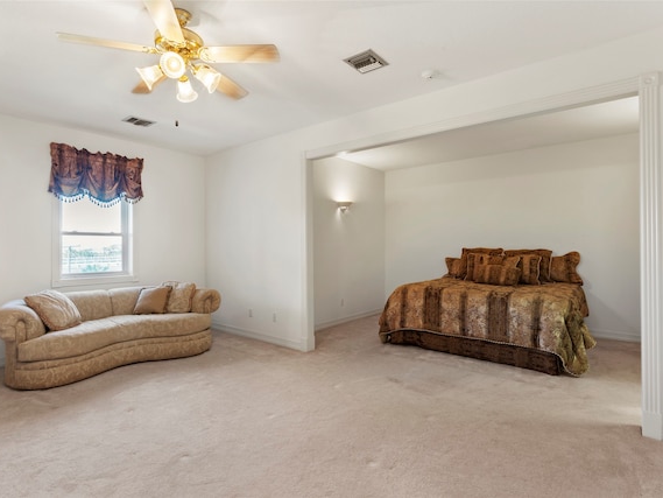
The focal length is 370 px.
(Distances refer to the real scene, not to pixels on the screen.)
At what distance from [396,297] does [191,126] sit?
3.23m

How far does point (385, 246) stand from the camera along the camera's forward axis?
704 centimetres

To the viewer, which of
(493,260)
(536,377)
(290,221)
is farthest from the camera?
(493,260)

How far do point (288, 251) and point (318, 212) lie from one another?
1181mm

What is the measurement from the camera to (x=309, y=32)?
93.6 inches

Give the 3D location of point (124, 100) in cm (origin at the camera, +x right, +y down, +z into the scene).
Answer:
(-198, -141, 341)

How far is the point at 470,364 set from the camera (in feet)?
12.7

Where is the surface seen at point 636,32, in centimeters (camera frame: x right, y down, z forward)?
(199, -141, 246)

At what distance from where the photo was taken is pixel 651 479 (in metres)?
1.97

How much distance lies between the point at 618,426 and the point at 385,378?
5.55 ft

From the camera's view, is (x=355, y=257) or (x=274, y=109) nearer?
(x=274, y=109)

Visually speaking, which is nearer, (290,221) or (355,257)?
(290,221)

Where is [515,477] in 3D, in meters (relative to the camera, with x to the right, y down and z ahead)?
(0.97, 1.21, 1.98)

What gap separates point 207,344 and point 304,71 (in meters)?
3.11

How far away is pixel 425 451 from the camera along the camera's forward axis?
7.23 feet

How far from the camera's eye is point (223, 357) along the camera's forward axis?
4.02 m

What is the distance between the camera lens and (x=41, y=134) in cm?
400

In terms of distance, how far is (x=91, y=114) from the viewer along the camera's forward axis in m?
3.75

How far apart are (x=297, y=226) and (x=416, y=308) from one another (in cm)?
175

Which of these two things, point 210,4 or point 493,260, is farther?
point 493,260

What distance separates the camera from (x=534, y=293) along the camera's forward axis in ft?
13.2

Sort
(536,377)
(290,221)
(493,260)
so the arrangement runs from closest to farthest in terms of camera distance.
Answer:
(536,377)
(290,221)
(493,260)

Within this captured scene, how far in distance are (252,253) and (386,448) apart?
3295 millimetres
